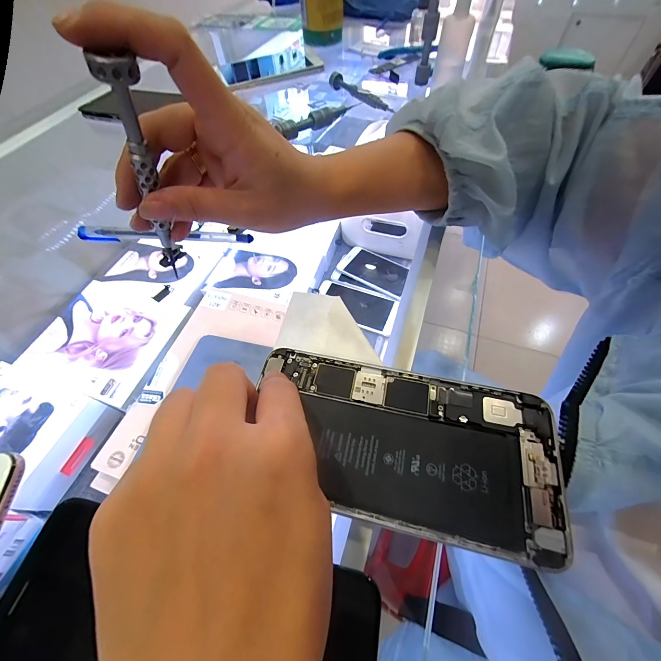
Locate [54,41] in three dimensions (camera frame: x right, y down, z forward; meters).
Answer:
(-1.248, -1.309, 1.374)

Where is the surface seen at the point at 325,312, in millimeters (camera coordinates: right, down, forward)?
(-3, -12, 207)

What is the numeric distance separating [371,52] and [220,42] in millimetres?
368

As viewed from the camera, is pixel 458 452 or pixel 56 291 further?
pixel 56 291

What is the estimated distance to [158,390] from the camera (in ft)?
1.302

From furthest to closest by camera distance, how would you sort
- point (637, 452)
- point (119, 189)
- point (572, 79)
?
point (572, 79), point (119, 189), point (637, 452)

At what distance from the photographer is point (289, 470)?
93 mm

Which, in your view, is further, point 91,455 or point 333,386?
point 91,455

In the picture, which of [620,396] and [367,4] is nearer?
[620,396]

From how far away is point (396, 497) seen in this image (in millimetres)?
142

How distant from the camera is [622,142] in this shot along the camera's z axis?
191mm

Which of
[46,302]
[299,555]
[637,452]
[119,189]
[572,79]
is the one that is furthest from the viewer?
[46,302]

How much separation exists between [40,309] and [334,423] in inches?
23.75

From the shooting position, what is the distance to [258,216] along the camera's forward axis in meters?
0.182

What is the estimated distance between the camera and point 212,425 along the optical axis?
98mm

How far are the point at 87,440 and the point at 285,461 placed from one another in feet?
1.501

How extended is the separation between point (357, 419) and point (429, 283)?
12.2 centimetres

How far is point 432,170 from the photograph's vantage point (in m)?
0.213

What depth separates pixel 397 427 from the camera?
0.527ft

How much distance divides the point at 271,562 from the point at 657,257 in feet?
0.878

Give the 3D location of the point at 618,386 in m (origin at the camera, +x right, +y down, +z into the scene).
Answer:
(0.171, 0.034, 0.180)

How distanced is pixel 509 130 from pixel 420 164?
6.4 centimetres

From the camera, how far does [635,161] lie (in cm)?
19.0
